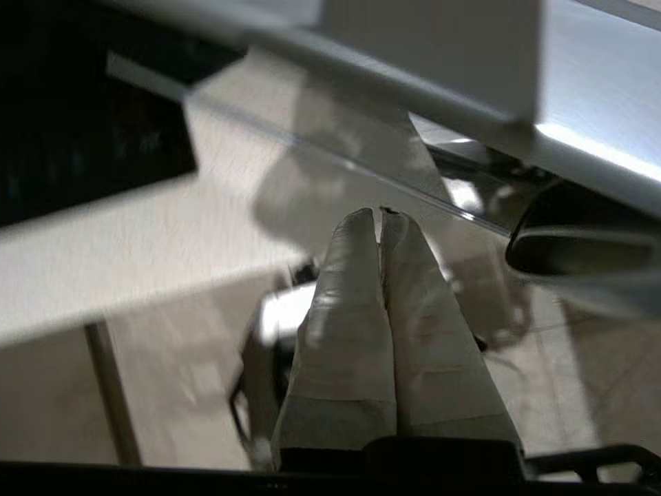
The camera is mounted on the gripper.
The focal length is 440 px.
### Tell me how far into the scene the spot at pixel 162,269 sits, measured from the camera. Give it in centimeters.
40cm

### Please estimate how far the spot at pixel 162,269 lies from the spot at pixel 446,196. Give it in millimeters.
257mm

